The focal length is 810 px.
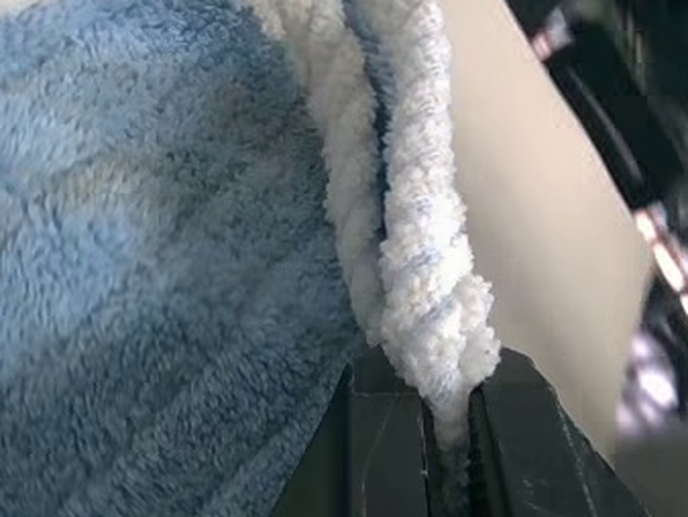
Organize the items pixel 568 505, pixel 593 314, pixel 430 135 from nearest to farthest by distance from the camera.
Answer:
pixel 568 505 → pixel 430 135 → pixel 593 314

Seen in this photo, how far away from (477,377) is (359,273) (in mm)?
19

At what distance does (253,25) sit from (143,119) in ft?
0.071

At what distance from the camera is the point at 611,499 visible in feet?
0.219

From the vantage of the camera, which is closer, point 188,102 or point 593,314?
point 188,102

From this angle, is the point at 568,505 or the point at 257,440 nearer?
the point at 568,505

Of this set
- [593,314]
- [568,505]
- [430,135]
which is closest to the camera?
[568,505]

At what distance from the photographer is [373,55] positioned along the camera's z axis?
107 millimetres

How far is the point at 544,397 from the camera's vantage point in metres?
0.077

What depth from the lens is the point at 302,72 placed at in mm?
112

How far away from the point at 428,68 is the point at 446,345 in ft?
0.129

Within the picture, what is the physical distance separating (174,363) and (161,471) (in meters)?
0.013

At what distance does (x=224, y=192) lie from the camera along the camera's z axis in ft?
0.375

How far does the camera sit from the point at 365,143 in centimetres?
10.0

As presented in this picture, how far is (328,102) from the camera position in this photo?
0.106 metres

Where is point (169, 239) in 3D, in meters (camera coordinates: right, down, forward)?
(-0.023, -0.002, 0.106)

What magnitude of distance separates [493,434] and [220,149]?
63 mm

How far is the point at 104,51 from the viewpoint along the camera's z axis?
11.0 centimetres

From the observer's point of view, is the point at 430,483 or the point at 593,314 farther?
the point at 593,314

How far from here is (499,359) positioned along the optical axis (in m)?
0.082

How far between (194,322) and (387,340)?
31 mm

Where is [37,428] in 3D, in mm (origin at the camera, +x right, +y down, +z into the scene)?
(-33, 19, 87)

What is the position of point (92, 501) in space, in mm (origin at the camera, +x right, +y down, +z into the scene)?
(-27, 27, 87)
